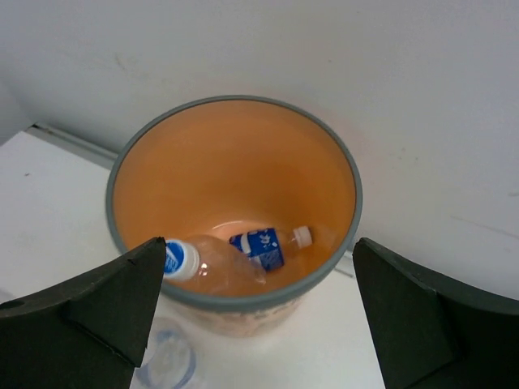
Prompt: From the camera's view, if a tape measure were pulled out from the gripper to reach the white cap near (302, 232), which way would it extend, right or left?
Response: Right.

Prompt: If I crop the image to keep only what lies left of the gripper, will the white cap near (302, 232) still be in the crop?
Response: No.

